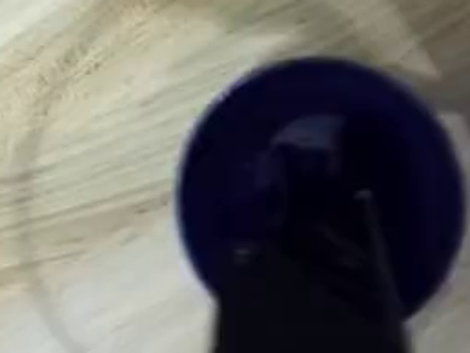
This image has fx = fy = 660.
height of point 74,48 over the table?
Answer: 0 mm
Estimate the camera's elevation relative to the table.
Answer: 272 mm
